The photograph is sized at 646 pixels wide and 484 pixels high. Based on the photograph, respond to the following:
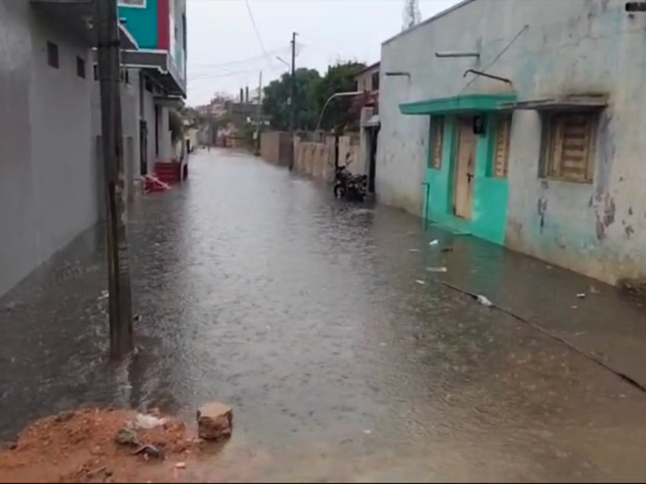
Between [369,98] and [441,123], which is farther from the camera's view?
[369,98]

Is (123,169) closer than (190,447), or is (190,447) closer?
(190,447)

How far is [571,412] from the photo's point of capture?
15.5ft

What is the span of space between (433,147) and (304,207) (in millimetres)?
3742

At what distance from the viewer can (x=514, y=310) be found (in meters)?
7.47

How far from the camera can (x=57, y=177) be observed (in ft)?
32.2

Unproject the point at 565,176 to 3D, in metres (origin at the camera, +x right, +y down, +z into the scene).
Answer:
(3.50, -0.95, 10.06)

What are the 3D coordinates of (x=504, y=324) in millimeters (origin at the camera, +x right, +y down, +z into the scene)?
(1793, 818, 6910)

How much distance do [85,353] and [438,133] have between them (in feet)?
36.3

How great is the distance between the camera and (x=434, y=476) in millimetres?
2691

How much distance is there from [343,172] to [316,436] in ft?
57.7

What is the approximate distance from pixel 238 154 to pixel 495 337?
171ft

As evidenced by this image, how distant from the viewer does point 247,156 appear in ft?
177

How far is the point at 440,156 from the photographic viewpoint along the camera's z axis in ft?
49.6

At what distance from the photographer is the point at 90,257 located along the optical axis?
32.2 ft

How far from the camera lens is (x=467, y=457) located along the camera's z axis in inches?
157

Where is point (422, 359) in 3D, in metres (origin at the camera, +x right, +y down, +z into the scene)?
(0.83, 0.98, 5.81)

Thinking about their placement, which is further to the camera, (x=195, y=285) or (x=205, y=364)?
(x=195, y=285)

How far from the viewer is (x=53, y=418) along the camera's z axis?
443 centimetres

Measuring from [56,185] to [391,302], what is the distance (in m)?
5.17

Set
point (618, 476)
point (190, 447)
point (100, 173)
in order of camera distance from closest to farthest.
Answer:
point (618, 476) → point (190, 447) → point (100, 173)

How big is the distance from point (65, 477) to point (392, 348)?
326 centimetres

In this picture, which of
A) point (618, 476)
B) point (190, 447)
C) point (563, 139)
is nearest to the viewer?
point (618, 476)
